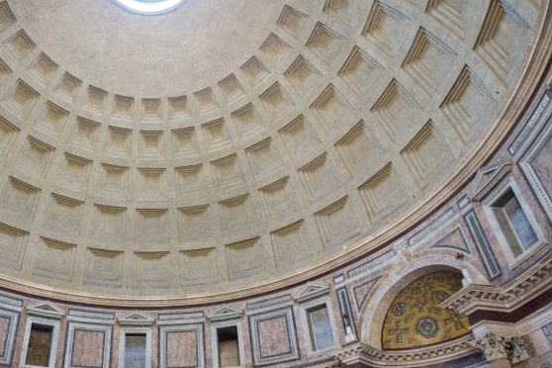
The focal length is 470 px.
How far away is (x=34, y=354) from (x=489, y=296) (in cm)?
1940

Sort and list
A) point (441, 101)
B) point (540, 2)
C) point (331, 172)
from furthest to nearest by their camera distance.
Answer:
point (331, 172)
point (441, 101)
point (540, 2)

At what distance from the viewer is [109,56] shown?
25.4m

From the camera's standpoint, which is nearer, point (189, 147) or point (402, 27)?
point (402, 27)

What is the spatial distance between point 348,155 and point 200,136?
8.32 metres

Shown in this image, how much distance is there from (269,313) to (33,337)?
11892 mm

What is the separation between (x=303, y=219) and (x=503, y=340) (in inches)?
461

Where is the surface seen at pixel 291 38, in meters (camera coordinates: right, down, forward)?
(0.53, -7.16, 25.31)

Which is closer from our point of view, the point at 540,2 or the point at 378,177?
the point at 540,2

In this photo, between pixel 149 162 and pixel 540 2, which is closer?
pixel 540 2

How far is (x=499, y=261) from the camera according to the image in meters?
17.8

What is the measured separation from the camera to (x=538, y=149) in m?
16.7

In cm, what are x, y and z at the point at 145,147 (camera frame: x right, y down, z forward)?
(-765, -210, 2721)

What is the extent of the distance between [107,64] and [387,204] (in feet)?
53.1

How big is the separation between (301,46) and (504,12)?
9.38 m

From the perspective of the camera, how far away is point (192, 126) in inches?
1073

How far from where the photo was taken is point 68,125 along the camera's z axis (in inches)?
991

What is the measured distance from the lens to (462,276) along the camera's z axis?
763 inches

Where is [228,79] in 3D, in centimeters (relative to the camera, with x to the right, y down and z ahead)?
(-280, -562, 2678)

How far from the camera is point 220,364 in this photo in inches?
908

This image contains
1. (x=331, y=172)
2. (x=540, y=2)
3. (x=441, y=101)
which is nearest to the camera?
(x=540, y=2)

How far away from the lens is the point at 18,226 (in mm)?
22939

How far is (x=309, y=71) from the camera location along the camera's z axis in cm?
2566
